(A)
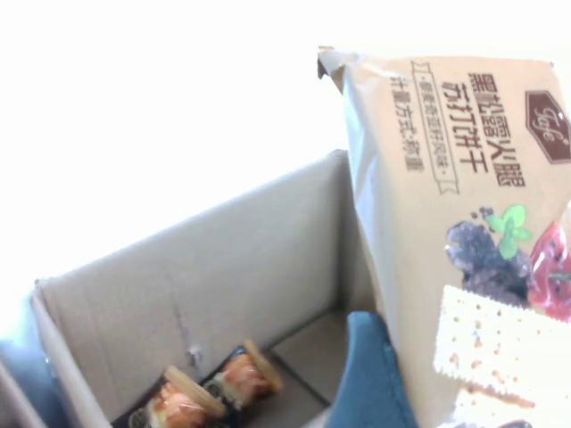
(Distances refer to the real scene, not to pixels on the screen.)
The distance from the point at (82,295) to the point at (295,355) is 21.7cm.
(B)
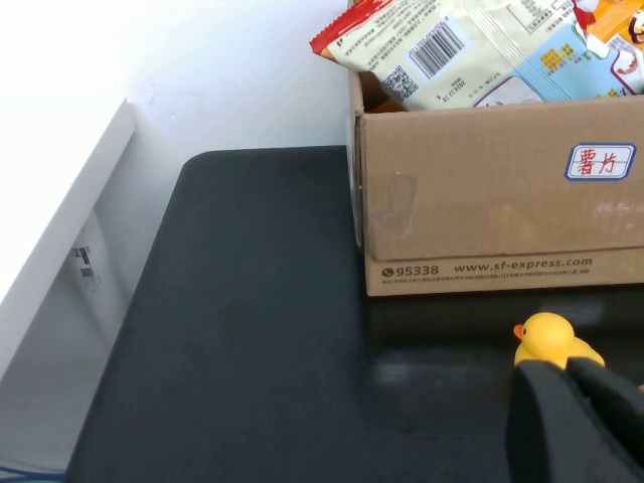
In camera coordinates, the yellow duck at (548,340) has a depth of 34.8cm.
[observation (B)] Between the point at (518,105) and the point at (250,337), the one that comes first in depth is the point at (518,105).
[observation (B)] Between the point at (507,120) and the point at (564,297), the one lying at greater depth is the point at (564,297).
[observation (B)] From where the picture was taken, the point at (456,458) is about 33.1cm away.
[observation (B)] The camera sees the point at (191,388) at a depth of 38.0cm.
